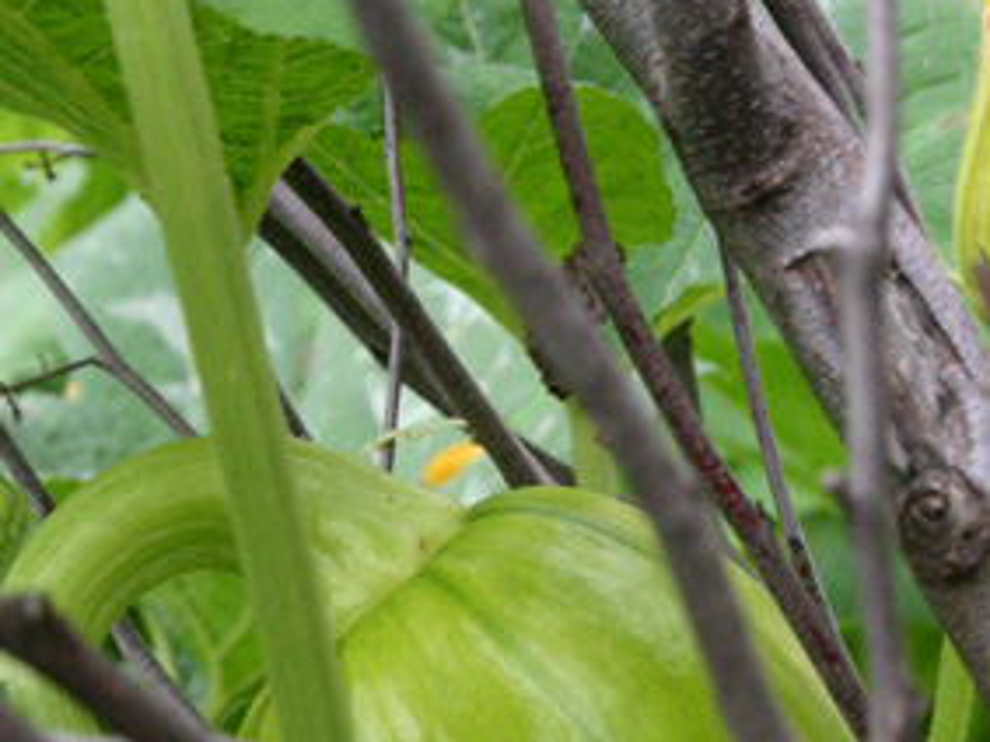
measured depth of the brown branch knot at pixel (946, 526): 52.8 cm
true distance the brown branch knot at pixel (946, 526) to the green leaf at pixel (519, 176): 18.9 cm
more distant of the green stalk at pixel (236, 383) / the green leaf at pixel (519, 176): the green leaf
